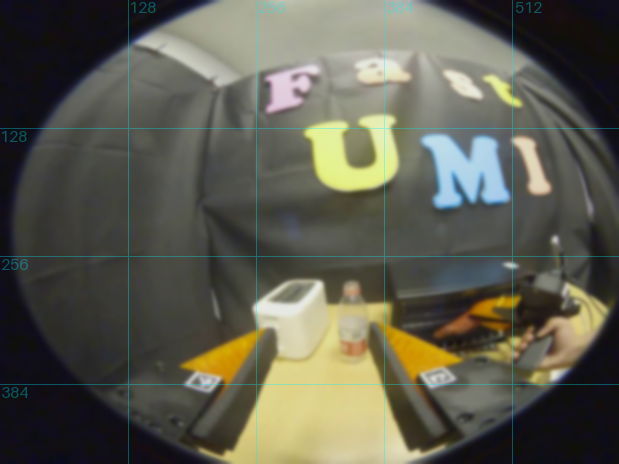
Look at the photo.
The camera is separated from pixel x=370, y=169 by 68.1 centimeters.
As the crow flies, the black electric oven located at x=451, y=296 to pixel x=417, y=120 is 74.3 centimeters.
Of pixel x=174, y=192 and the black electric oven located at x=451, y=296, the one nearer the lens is the black electric oven located at x=451, y=296.
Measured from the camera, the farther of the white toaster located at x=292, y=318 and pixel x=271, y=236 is pixel x=271, y=236.
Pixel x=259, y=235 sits 80.5 centimeters from the camera.
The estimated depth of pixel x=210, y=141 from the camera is 84.0 centimeters.
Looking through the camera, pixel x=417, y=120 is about 63.1 centimeters away.
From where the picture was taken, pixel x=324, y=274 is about 75.6 centimeters away.
